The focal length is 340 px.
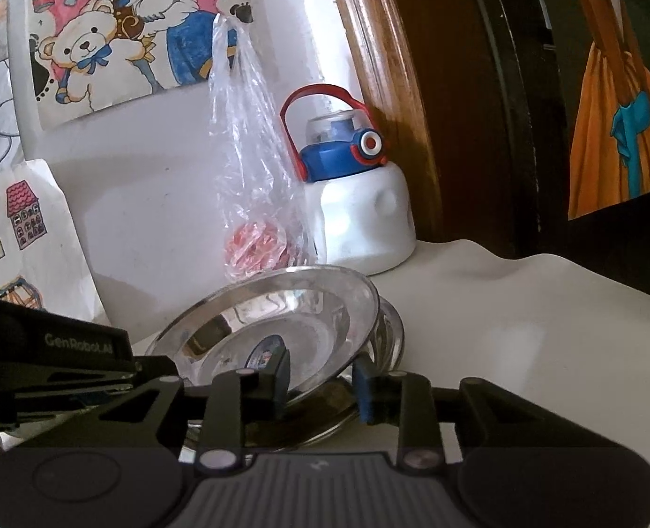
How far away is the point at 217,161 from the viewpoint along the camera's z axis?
1.187ft

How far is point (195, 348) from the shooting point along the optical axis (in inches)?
7.85

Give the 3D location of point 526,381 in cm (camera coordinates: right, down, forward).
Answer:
(11.6, 6.6, 16.7)

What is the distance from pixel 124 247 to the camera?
0.316 meters

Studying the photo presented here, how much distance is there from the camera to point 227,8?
323mm

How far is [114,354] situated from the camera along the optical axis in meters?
0.110

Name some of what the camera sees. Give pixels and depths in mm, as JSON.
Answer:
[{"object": "bottle", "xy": [359, 211], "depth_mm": 313}]

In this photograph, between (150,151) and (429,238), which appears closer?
(150,151)

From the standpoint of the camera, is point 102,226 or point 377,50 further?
point 377,50

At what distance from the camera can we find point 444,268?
31.2cm

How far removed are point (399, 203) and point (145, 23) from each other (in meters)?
0.340

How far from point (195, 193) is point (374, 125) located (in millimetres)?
200

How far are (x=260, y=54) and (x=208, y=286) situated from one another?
0.941 ft

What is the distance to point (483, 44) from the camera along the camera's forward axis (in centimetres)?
39.3

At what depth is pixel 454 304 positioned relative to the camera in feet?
0.846

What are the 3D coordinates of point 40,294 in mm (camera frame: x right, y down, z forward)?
(-288, 28, 263)

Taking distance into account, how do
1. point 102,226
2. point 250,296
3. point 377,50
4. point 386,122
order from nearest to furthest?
point 250,296
point 102,226
point 377,50
point 386,122

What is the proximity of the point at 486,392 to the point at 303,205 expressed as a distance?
25.5cm
